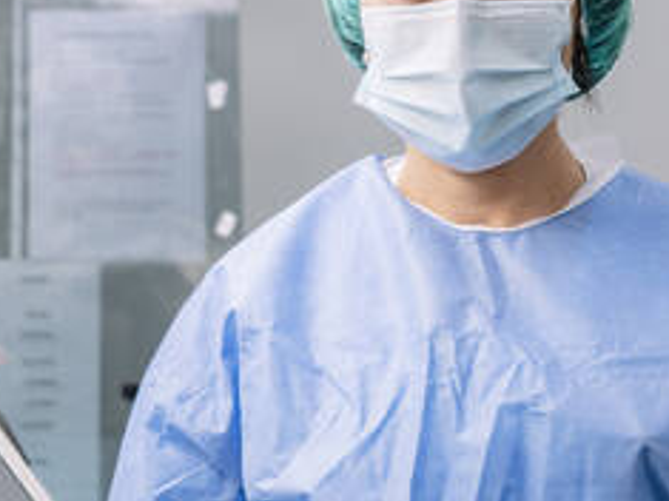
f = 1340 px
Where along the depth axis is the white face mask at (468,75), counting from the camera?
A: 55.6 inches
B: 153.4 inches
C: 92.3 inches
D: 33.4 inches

D

